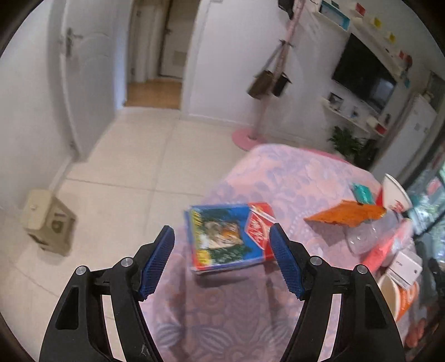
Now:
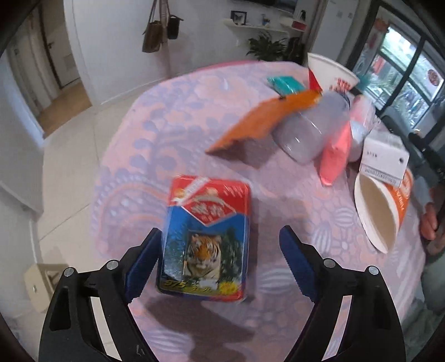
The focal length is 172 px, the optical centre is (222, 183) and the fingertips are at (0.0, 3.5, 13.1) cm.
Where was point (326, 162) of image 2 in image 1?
[369, 258]
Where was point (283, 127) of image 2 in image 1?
[356, 226]
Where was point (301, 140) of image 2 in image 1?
[361, 238]
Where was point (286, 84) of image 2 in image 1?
[363, 193]
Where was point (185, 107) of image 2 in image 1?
[298, 177]
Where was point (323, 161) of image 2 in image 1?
[368, 257]
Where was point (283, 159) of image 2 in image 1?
[344, 247]
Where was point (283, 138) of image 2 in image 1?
[350, 234]
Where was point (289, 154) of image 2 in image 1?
[349, 245]
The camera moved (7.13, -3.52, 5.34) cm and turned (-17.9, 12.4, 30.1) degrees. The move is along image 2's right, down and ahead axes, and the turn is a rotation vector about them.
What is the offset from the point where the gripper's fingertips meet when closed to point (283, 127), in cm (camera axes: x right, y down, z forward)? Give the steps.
Same point in image 1: (356, 226)
Lens distortion: too large to triangulate
Depth by eye ≈ 16.0 cm
Right of the camera ≈ 6.2 cm
Down from the camera ≈ -5.7 cm
Offset = (right, down, depth) - fingertips = (6.2, -5.7, 16.0) - (0.0, 3.5, 13.1) = (6.2, -9.2, 2.9) cm
Between the fingers? no
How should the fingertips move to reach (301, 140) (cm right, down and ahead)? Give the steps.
Same point in image 1: (361, 238)
Lens distortion: too large to triangulate
Depth by eye ≈ 14.9 cm
Right of the camera ≈ 7.6 cm
Down from the camera ≈ -4.2 cm
Offset = (right, down, depth) - fingertips = (7.6, -4.2, 14.9) - (0.0, 3.5, 13.1) = (7.6, -7.7, 1.8) cm
Between the fingers? no
